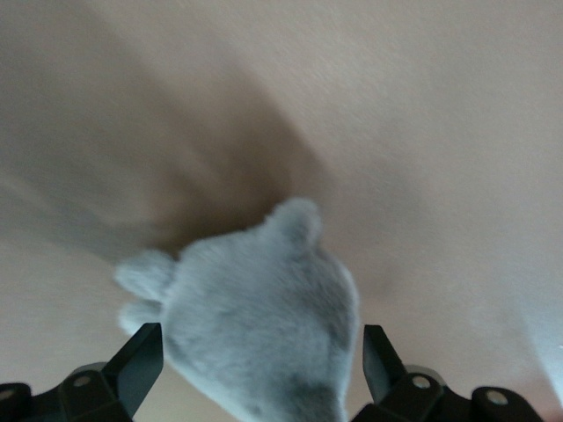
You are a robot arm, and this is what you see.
**Question:** Check whether the distance from the camera to the grey plush toy @ (251,321) is below 8 cm.
**Answer:** No

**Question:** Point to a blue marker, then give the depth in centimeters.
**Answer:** No blue marker in view, so I can't say.

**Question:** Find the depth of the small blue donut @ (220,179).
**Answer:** I'd need a view that shows the small blue donut, and this one doesn't.

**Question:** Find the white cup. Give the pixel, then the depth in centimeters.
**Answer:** No white cup in view, so I can't say.

